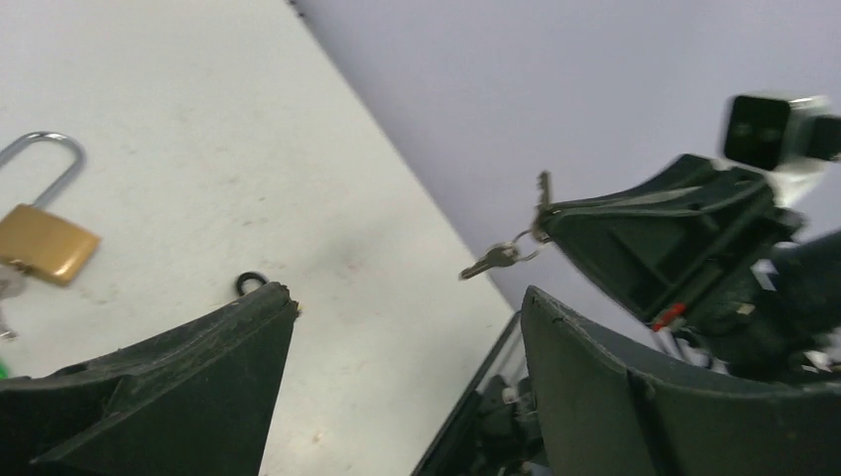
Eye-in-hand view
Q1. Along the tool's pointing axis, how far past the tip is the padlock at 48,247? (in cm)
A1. Approx. 11.0 cm

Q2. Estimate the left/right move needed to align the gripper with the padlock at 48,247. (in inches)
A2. Left: 10.5 in

